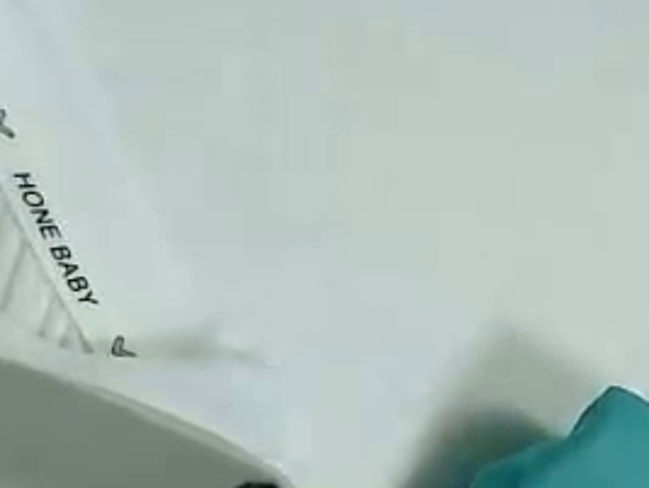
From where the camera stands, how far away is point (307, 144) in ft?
0.80

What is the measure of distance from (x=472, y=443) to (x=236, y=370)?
57mm

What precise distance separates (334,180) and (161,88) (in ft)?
0.14

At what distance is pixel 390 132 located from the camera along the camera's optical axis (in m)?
0.25

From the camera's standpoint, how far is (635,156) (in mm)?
283

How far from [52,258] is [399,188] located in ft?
0.26

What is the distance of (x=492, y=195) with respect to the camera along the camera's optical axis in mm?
260

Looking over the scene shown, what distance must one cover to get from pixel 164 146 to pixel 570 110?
0.11 metres

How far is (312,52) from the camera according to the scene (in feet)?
0.82

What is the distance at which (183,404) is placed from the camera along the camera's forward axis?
0.699 feet

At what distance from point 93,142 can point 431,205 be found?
0.254 feet

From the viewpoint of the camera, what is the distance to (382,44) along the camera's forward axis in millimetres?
258

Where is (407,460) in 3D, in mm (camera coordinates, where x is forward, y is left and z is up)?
(232, -18, -46)

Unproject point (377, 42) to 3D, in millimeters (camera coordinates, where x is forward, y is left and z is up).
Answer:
(258, -12, 46)

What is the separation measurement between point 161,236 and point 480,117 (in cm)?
8.7

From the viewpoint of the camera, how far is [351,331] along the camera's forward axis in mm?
235

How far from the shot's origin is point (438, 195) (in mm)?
254

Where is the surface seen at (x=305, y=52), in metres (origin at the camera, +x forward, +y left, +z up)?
(0.249, 0.004, 0.042)
